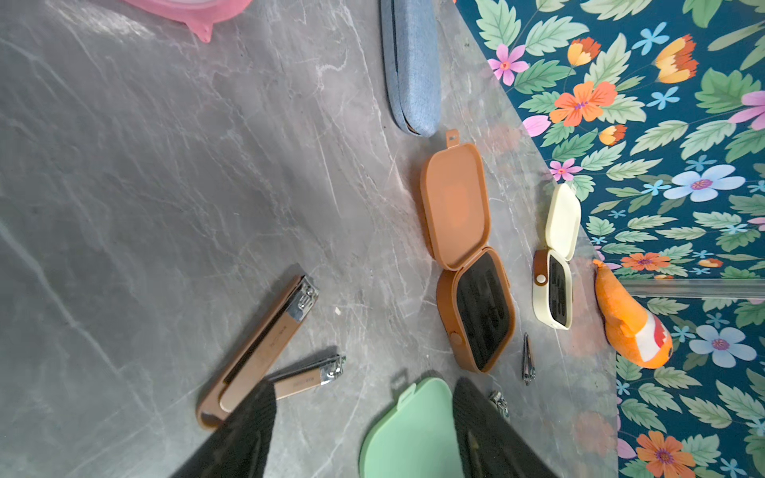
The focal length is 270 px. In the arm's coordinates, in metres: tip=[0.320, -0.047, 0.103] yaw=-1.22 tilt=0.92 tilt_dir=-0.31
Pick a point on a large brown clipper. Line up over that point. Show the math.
Large brown clipper: at (258, 347)
Where the gripper would land: (283, 356)
Gap right in the picture ≈ -0.014 m
Gap up in the picture ≈ 0.006 m
Picture right, in the arm's axes = (cos(yaw), sin(yaw)) = (cos(-1.22), sin(-1.22)) = (0.344, -0.939)
Picture up, in the arm's axes = (-sin(yaw), cos(yaw)) = (0.939, 0.344)
Move = gap right · picture right + gap up · picture up = -0.014 · (0.344, -0.939) + 0.006 · (0.939, 0.344) = (0.001, 0.015) m
New position = tip + move = (0.320, -0.047) + (0.001, 0.015) = (0.321, -0.032) m
Length of the move = √(0.001² + 0.015²) = 0.015 m
Lined up already (within 0.02 m)? 0.015 < 0.02, so yes
